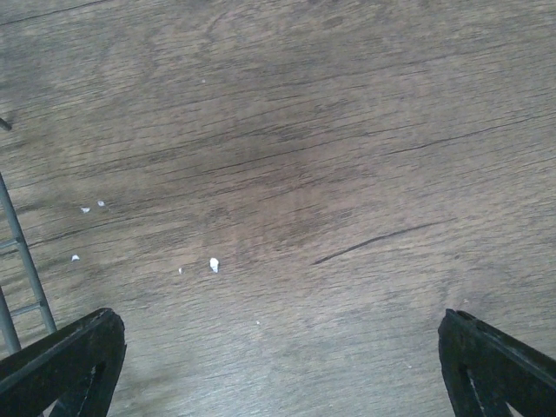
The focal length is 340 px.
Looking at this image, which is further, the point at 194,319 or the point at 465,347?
the point at 194,319

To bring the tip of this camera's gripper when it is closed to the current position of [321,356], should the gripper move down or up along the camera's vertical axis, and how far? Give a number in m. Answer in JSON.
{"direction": "down", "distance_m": 0.043}

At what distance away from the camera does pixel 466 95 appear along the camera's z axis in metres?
0.180

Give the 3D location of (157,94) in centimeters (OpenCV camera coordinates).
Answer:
(-6.1, -5.9, 17.3)

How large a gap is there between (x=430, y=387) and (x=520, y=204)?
4.33 inches

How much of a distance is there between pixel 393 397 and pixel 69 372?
16.5 cm

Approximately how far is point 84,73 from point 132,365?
151 mm

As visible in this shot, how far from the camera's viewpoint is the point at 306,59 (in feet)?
0.579

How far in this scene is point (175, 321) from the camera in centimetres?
17.3

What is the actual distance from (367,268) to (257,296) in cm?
5.9

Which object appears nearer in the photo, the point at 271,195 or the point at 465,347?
the point at 465,347

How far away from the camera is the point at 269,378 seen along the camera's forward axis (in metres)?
0.176

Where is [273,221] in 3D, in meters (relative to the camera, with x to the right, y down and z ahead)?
(-0.002, 0.007, 0.176)

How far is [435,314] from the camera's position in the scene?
0.180 meters

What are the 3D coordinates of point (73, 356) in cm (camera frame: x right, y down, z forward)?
(-4.4, 3.2, 7.2)

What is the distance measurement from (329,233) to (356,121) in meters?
0.060

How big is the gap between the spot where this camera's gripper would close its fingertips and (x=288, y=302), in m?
0.082

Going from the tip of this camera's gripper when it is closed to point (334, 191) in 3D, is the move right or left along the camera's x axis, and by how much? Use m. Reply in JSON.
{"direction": "right", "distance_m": 0.029}

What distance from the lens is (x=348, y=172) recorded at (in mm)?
177

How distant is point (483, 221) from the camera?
0.181 metres

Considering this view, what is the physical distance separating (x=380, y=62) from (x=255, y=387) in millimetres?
183

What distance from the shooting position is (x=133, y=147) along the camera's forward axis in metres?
0.172

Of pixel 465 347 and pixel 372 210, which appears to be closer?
pixel 465 347

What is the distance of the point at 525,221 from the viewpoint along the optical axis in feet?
0.597

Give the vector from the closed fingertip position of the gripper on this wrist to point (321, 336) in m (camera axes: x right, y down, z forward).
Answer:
(0.022, 0.033, 0.082)
